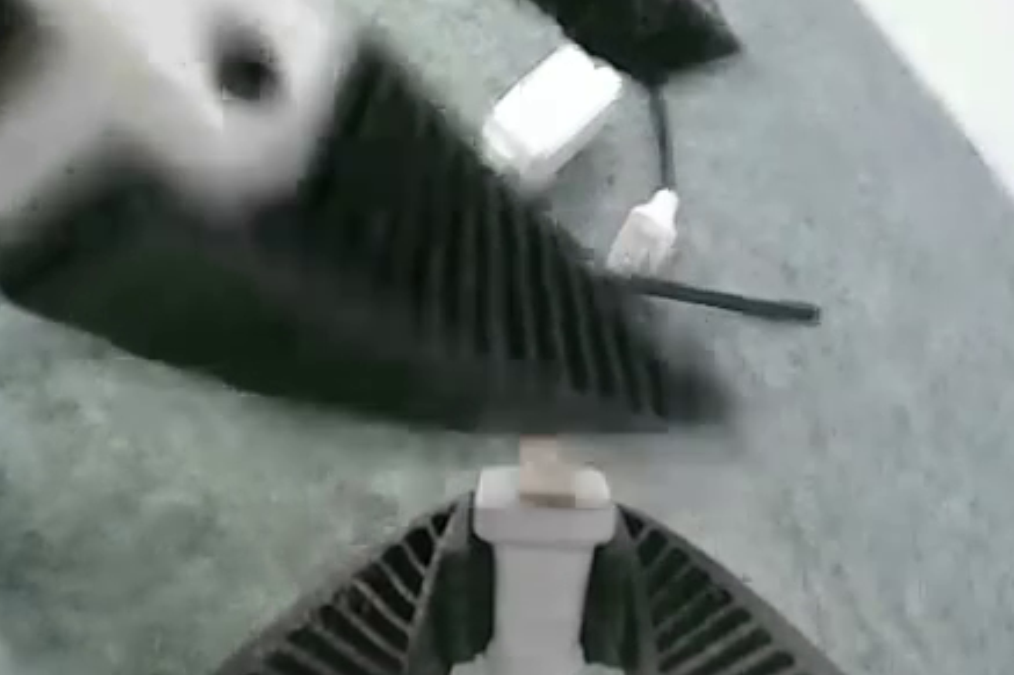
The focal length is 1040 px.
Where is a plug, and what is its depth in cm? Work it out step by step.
Pixel: (643, 247)
Endpoints: (624, 221), (673, 246)
Size in pixels = √((673 - 624)² + (246 - 221)²) = 55 px
Physical size ≈ 1.6 cm
Distance from the camera = focal length × physical size / size in pixels = 1040 × 1.6 / 55 = 30.3 cm
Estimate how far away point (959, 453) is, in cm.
35.1
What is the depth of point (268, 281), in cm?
6.4
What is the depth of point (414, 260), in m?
0.074
